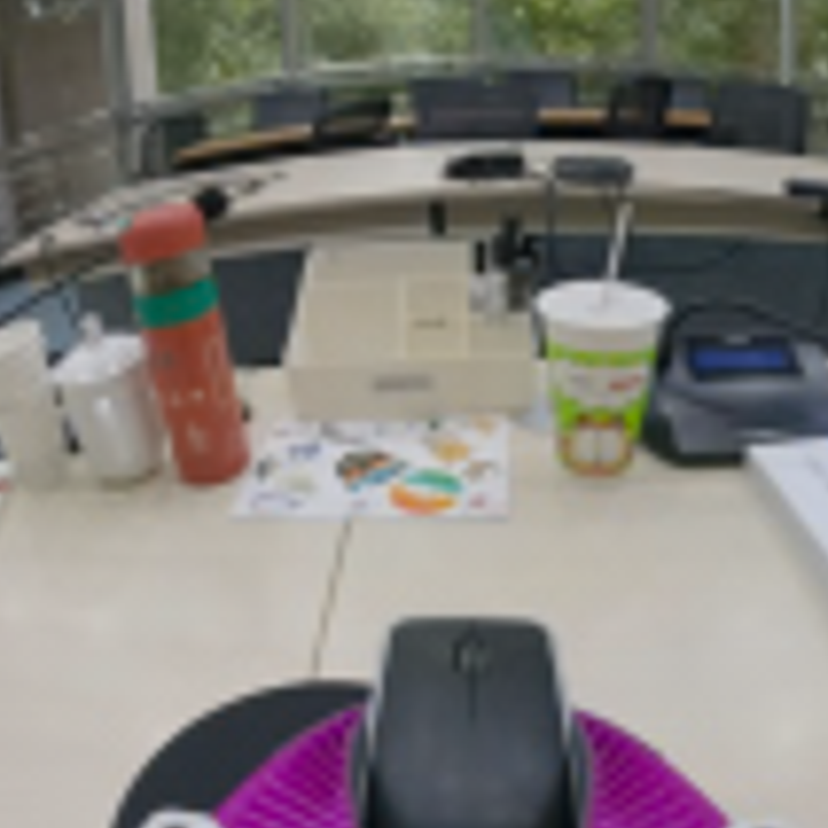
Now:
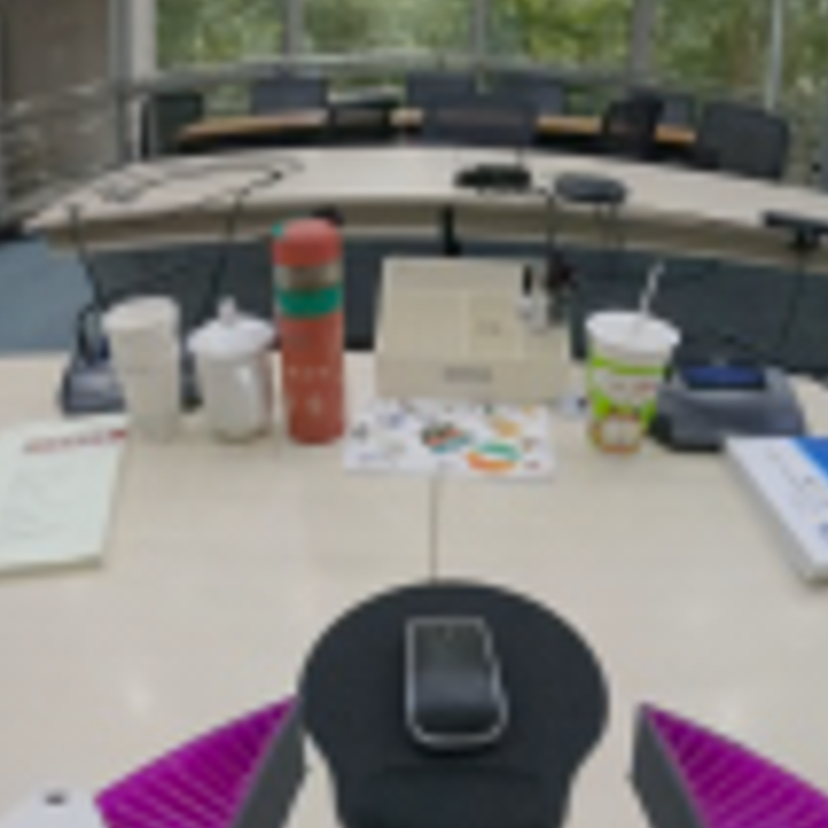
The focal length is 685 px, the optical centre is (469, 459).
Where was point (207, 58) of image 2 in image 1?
[216, 82]
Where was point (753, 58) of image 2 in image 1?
[768, 43]
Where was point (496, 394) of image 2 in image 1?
[441, 406]
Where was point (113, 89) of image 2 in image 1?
[114, 118]
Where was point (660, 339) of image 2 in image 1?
[639, 313]
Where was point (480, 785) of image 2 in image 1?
out of view
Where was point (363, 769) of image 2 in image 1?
out of view
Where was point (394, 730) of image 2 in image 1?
out of view
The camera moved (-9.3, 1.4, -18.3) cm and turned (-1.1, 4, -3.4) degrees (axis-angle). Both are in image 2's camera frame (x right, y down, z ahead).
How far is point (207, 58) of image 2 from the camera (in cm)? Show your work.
Match in image 1: (216, 82)
Lens distortion: too large to triangulate
Estimated depth ≈ 435.8 cm
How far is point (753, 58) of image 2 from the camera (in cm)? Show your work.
Match in image 1: (768, 43)
Lens distortion: too large to triangulate
Estimated depth ≈ 471.1 cm
